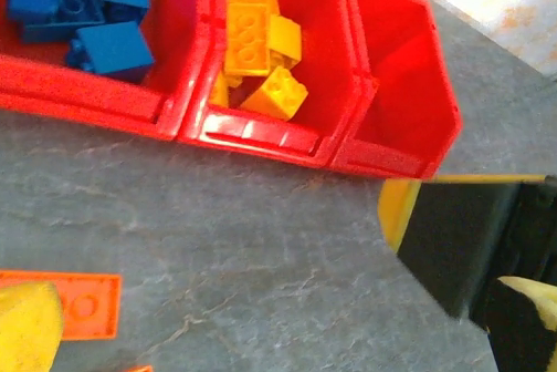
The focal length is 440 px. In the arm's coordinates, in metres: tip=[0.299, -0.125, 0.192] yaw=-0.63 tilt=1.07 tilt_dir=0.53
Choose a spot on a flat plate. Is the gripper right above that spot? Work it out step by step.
Flat plate: pixel (72, 303)
Where the gripper would land: (77, 339)
Gap right in the picture ≈ -0.005 m
Gap up in the picture ≈ 0.016 m
Picture right, in the arm's axes = (cos(yaw), sin(yaw)) = (cos(-0.63), sin(-0.63)) = (0.808, -0.589)
Picture up, in the arm's axes = (-sin(yaw), cos(yaw)) = (0.589, 0.808)
Move = gap right × picture right + gap up × picture up = -0.005 × (0.808, -0.589) + 0.016 × (0.589, 0.808) = (0.005, 0.016) m
New position = tip + move = (0.299, -0.125) + (0.005, 0.016) = (0.304, -0.109) m
Distance to move = √(0.005² + 0.016²) = 0.017 m
Lined up (within 0.02 m)? 0.017 < 0.02, so yes
